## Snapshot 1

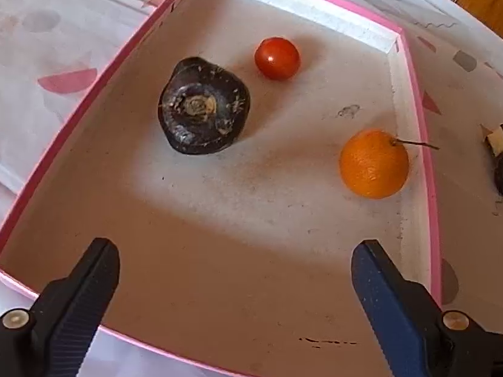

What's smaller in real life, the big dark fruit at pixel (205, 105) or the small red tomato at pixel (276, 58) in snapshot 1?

the small red tomato

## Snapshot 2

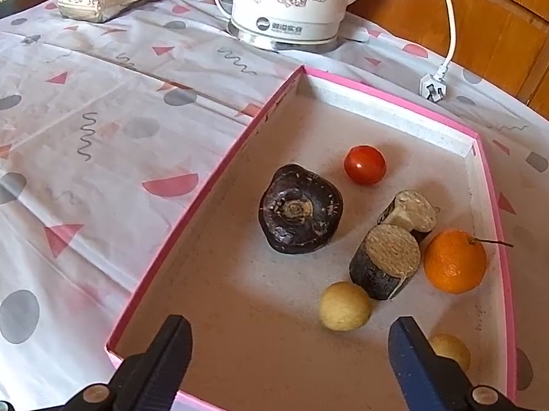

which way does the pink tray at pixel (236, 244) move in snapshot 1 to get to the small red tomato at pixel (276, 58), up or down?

up

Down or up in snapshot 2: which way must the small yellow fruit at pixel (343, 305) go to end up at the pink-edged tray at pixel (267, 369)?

down

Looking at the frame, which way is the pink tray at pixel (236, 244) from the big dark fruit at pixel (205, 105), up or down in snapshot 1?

down

